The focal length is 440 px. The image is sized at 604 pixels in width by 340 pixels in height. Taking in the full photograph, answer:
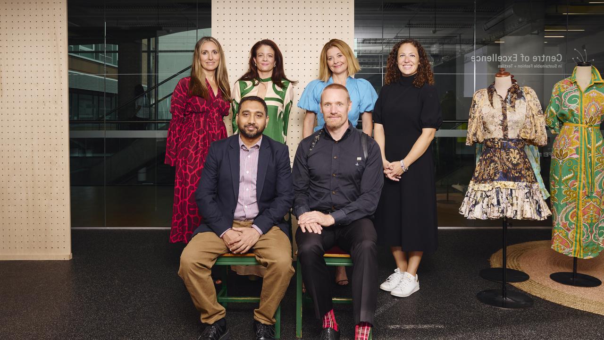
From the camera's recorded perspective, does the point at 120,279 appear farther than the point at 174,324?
Yes

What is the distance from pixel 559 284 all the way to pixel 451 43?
3.37m

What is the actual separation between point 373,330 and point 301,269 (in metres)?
0.60

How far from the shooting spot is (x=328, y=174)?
9.01 ft

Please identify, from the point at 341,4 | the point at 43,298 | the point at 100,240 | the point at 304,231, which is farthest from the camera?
the point at 100,240

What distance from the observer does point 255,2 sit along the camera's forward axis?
383 cm

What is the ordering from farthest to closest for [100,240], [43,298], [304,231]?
[100,240]
[43,298]
[304,231]

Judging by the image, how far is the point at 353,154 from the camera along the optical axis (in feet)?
9.05

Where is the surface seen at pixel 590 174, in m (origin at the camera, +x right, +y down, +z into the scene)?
(2.24, 0.03, 3.42)

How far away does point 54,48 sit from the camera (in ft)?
13.4

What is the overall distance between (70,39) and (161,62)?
1.23 metres

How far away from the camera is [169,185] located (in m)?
5.85

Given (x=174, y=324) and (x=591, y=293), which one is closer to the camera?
(x=174, y=324)

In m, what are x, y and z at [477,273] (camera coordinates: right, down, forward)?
(1.50, 0.88, 3.78)

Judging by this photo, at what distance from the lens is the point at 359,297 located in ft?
7.72

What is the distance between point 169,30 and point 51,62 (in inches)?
73.6

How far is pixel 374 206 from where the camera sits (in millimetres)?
2695

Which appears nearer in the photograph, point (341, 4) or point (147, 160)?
point (341, 4)

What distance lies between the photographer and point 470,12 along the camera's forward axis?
5.68 meters

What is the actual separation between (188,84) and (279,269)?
5.56 ft

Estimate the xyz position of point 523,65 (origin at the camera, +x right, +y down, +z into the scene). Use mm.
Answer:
(2843, -1338, 5672)

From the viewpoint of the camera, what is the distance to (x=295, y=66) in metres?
3.86

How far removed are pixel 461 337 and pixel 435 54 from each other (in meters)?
4.11
